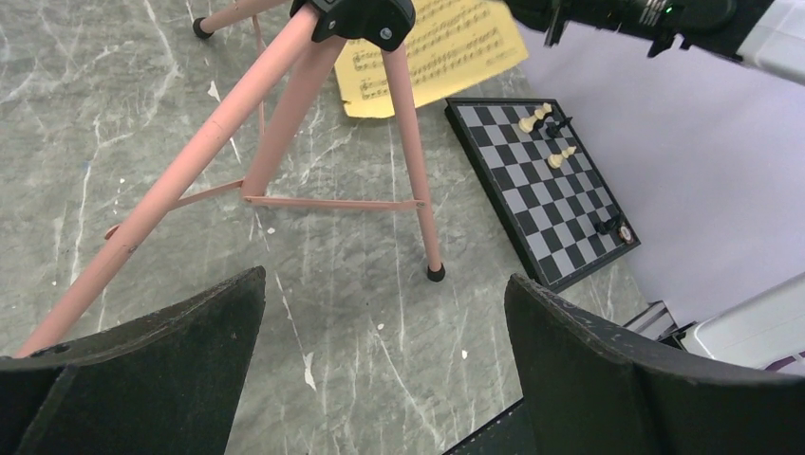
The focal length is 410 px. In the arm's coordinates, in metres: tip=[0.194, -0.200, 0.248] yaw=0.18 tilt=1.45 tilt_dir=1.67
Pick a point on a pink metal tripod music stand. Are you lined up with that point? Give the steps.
Pink metal tripod music stand: at (308, 18)
Spot straight below the gripper: (232, 380)
Gap right in the picture ≈ -0.047 m, after correcting for the viewing angle (in raw pixels, the point is right of the landing spot)
Gap up in the picture ≈ 0.110 m
Picture right, in the arm's axes = (cos(yaw), sin(yaw)) = (cos(0.18), sin(0.18)) = (0.984, 0.179)
Picture up, in the arm's axes = (-sin(yaw), cos(yaw)) = (-0.179, 0.984)
Move = gap right × picture right + gap up × picture up = -0.047 × (0.984, 0.179) + 0.110 × (-0.179, 0.984) = (-0.066, 0.100) m
Target = tip + move = (0.194, -0.200) + (-0.066, 0.100) = (0.128, -0.100) m
Distance to move = √((-0.066)² + 0.100²) = 0.120 m
Lined up (within 0.02 m)? 0.120 ≥ 0.02, so no
